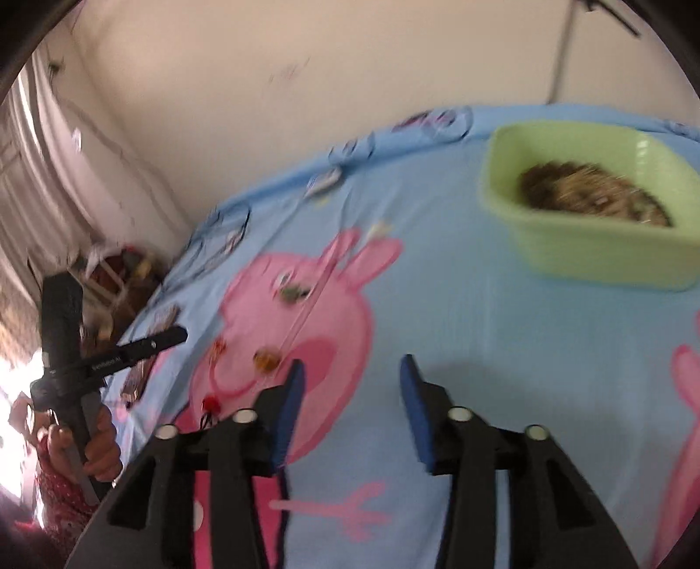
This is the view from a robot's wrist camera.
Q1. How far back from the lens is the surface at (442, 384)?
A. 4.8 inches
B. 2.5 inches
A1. A. 4.8 inches

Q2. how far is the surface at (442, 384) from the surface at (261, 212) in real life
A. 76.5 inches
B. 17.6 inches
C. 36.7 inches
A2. B. 17.6 inches

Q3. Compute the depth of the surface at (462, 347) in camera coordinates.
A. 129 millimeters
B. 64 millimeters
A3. A. 129 millimeters

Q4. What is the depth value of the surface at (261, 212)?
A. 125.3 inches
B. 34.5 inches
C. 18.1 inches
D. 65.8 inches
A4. C. 18.1 inches

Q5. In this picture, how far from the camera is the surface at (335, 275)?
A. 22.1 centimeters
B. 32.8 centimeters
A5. A. 22.1 centimeters

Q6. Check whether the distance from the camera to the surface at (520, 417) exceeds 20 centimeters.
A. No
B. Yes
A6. A. No

